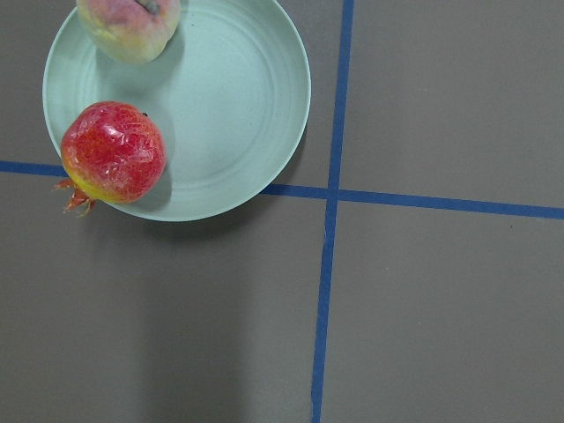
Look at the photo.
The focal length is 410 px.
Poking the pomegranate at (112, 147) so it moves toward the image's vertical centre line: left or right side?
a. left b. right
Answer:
a
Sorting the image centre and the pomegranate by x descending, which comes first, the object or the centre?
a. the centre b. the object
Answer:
a
